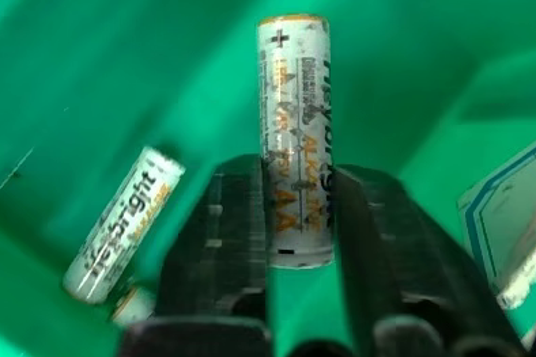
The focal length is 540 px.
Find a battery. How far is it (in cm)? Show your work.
Pixel: (294, 40)
Endpoints: (293, 15), (299, 267)
Apparent size = sqrt((299 - 293)**2 + (267 - 15)**2) = 252 px
True size ~ 5.3 cm
Distance from the camera = focal length * true size / apparent size = 540 * 5.3 / 252 = 11.4 cm
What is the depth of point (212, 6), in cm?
16.8
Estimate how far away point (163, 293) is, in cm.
7.0
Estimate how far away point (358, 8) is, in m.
0.17
